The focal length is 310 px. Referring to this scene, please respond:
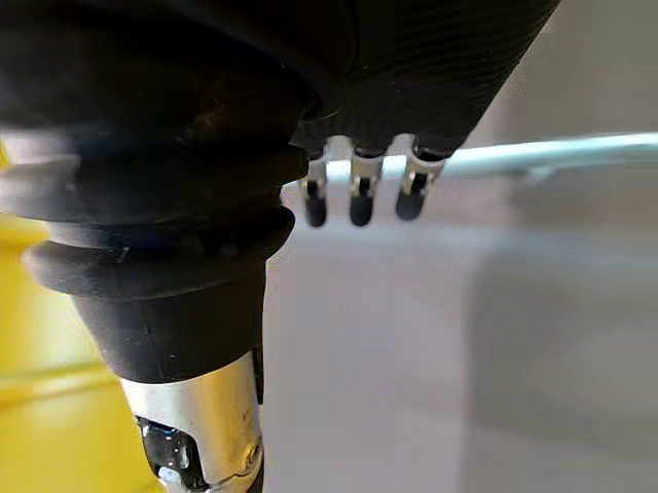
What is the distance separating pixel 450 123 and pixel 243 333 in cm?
6.9

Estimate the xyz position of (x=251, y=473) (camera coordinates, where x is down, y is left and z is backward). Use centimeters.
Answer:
(5.8, 1.9, -8.4)

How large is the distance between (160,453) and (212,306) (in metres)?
0.038

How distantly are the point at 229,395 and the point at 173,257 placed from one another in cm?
3.7

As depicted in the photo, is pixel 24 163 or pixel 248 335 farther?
pixel 248 335

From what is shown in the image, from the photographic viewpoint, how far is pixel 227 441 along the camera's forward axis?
7.4 cm

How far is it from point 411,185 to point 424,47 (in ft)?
0.476

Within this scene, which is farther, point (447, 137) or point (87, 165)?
point (447, 137)

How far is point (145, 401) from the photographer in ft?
0.212

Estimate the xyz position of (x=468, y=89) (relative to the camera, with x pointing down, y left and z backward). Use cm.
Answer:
(-3.3, -2.9, -6.1)

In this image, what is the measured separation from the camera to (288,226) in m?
0.069

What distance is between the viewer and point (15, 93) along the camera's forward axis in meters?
0.037

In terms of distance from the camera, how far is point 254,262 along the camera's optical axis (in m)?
0.060

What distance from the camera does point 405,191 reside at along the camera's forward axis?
0.206 metres

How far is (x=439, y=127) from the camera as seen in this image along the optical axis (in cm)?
7.6

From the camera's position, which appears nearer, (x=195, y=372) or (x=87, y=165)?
(x=87, y=165)

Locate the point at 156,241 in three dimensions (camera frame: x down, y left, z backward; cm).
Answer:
(-0.3, 2.7, -5.1)

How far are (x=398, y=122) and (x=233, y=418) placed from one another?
81 millimetres

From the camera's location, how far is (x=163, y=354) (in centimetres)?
6.1

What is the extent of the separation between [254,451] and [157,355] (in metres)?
0.042

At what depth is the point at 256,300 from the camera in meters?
0.071
